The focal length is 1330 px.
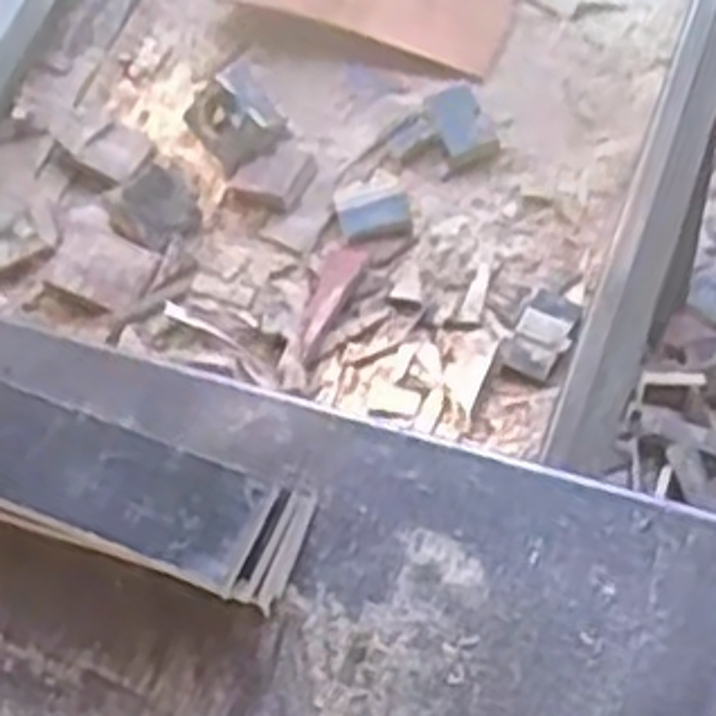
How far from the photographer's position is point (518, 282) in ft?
2.90

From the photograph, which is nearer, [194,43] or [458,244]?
[458,244]

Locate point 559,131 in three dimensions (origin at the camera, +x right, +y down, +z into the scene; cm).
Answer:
(14.2, -15.9, 94.1)

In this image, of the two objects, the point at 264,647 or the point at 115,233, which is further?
the point at 115,233

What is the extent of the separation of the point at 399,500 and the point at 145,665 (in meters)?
0.17

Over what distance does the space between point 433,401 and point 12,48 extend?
0.43m

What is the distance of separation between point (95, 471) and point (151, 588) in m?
0.08

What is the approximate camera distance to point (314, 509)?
74.4 cm

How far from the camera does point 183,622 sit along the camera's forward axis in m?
0.73

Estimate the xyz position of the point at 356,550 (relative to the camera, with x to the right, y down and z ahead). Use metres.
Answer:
(-0.001, 0.107, 0.732)

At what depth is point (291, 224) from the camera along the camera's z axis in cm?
93.3

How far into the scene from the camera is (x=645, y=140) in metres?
0.90

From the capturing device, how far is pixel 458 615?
0.70m

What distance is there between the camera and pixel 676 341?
4.341 feet

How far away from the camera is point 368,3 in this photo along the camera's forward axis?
1.00 meters

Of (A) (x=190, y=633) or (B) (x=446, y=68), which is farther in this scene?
(B) (x=446, y=68)

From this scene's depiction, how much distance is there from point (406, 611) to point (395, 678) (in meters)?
0.04

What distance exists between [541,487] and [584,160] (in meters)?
0.29

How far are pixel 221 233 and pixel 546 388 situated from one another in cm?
25.8

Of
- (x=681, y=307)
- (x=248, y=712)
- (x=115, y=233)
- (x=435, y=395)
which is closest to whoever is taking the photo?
(x=248, y=712)

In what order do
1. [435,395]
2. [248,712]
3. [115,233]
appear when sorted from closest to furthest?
[248,712]
[435,395]
[115,233]

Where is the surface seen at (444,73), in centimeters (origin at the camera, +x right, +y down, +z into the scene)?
(6.3, -20.6, 97.9)

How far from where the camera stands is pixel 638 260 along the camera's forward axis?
85.4 cm
